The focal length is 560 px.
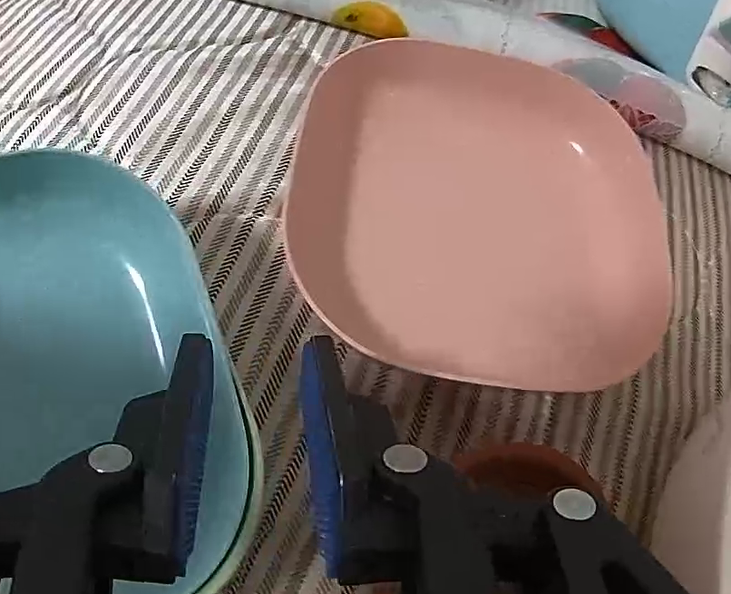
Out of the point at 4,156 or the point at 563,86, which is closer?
the point at 4,156

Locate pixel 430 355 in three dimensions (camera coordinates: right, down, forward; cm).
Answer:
(2.2, 2.0, 19.1)

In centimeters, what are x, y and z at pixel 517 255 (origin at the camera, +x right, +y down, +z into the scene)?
(6.0, -1.5, 21.4)

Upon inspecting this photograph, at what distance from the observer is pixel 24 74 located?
216 millimetres

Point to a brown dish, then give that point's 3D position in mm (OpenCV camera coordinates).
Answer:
[518, 472], at (45, 51, 153)

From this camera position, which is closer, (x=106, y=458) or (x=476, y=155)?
(x=106, y=458)

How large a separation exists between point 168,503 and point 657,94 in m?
0.26

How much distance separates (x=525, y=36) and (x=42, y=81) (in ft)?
0.76

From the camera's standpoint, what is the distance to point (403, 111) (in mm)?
235

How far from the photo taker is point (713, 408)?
0.653 feet

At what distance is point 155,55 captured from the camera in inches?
9.06

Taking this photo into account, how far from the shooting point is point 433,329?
195 mm

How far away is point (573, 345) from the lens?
0.661ft

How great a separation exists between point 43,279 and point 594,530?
161 millimetres

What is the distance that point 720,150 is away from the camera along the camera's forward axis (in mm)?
238

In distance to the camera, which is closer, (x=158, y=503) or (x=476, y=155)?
(x=158, y=503)

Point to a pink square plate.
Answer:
[473, 209]

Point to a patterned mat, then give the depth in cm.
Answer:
[427,10], 23.5 cm

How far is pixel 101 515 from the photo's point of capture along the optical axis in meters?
0.07

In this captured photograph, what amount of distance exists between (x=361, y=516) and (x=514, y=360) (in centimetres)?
13.1
